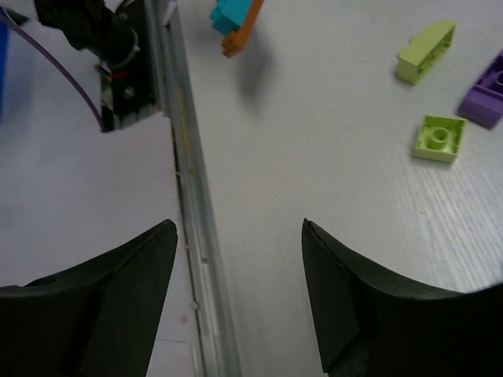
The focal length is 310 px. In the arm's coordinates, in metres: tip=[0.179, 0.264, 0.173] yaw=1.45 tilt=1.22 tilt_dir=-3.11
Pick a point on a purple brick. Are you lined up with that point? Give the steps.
Purple brick: pixel (481, 106)
Going straight down, the gripper lands at: (311, 257)
Offset right in the picture ≈ 0.150 m
Offset up in the picture ≈ 0.112 m
Picture right, in the arm's axes = (cos(yaw), sin(yaw)) = (cos(1.45), sin(1.45)) = (0.121, 0.993)
Picture up, in the arm's axes = (-sin(yaw), cos(yaw)) = (-0.993, 0.121)
Move = offset right · picture right + offset up · picture up = 0.150 · (0.121, 0.993) + 0.112 · (-0.993, 0.121) = (-0.093, 0.163) m
Goal = tip + move = (0.179, 0.264) + (-0.093, 0.163) = (0.086, 0.427) m
Distance to move = √((-0.093)² + 0.163²) = 0.188 m
Lined up (within 0.02 m)? 0.188 ≥ 0.02, so no
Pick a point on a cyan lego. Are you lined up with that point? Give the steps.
Cyan lego: pixel (228, 16)
Going straight down, the gripper lands at: (311, 257)
Offset right in the picture ≈ -0.035 m
Offset up in the picture ≈ 0.191 m
Picture right, in the arm's axes = (cos(yaw), sin(yaw)) = (cos(1.45), sin(1.45)) = (0.121, 0.993)
Picture up, in the arm's axes = (-sin(yaw), cos(yaw)) = (-0.993, 0.121)
Move = offset right · picture right + offset up · picture up = -0.035 · (0.121, 0.993) + 0.191 · (-0.993, 0.121) = (-0.194, -0.012) m
Goal = tip + move = (0.179, 0.264) + (-0.194, -0.012) = (-0.015, 0.252) m
Distance to move = √((-0.194)² + (-0.012)²) = 0.194 m
Lined up (within 0.02 m)? 0.194 ≥ 0.02, so no
